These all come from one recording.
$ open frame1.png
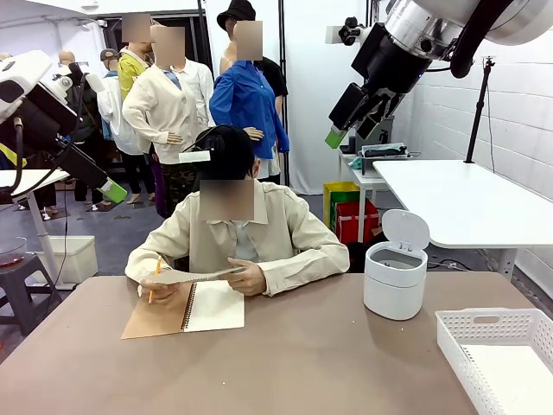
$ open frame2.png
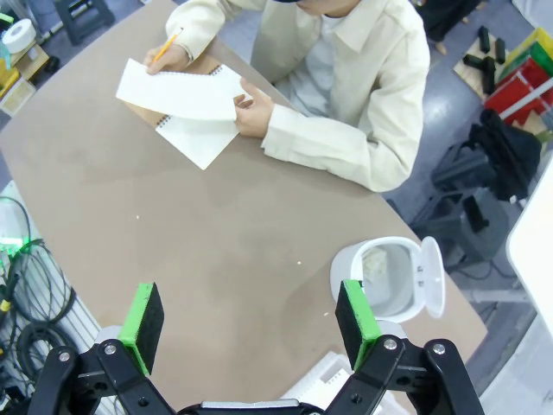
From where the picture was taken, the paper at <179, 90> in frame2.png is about 54 cm away.
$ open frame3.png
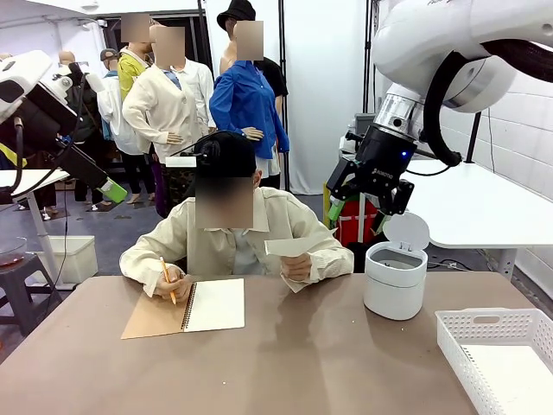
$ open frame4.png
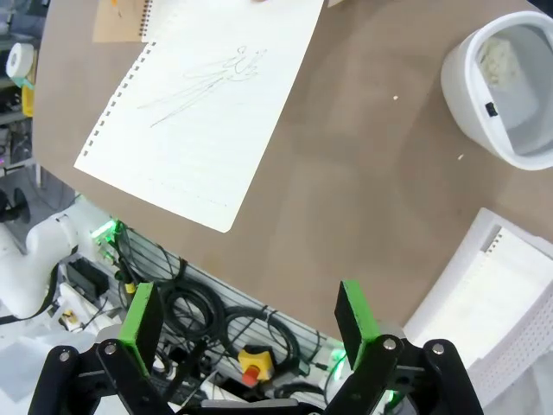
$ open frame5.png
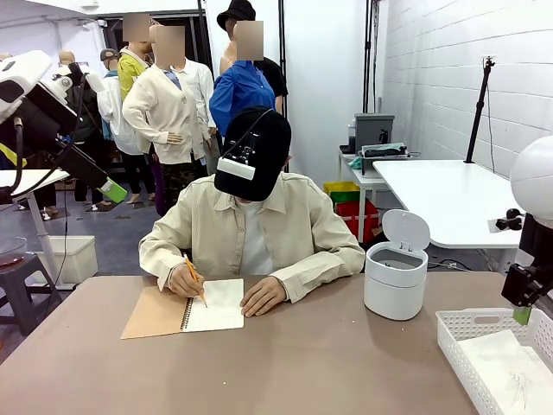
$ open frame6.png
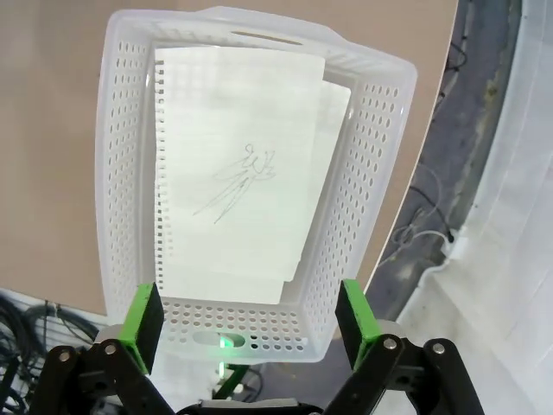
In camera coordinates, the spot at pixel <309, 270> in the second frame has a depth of 58 cm.
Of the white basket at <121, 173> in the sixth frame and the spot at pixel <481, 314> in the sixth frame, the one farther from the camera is the spot at pixel <481, 314> in the sixth frame.
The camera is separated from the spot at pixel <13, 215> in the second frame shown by 66 cm.
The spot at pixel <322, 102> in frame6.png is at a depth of 26 cm.
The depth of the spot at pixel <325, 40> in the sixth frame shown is 18 cm.
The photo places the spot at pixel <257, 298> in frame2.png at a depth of 56 cm.
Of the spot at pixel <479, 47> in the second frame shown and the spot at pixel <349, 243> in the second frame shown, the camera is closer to the spot at pixel <349, 243> in the second frame shown.
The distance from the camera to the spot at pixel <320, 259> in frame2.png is 58 cm.
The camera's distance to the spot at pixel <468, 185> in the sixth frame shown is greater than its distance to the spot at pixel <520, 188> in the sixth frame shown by 28 cm.
